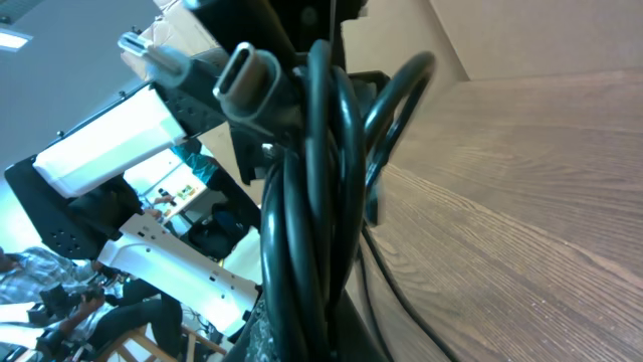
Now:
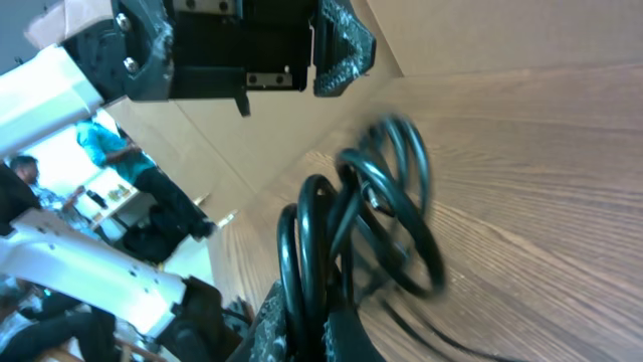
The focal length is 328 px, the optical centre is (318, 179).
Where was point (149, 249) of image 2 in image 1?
[212, 246]
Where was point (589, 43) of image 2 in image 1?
out of view
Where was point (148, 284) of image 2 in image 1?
[224, 288]
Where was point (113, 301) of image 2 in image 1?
[197, 301]
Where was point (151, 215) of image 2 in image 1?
[213, 213]
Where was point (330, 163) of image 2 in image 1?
[391, 171]
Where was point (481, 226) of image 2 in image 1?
[565, 247]
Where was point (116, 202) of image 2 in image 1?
[183, 200]
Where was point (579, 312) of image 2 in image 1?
out of view
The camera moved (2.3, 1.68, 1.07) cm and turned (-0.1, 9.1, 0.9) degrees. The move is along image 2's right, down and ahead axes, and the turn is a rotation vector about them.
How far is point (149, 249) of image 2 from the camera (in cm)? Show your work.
Match in image 1: (212, 246)
Lens distortion: small
Without the rotation = (212, 246) rotated by (0.1, -9.1, -0.9) degrees = (152, 252)
Shift in x = 152 - 149 = 3 px, too small to triangulate
Depth ≈ 318.1 cm
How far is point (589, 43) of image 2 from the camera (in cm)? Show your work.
Match in image 1: out of view, so can't triangulate
Depth ≈ 55.0 cm
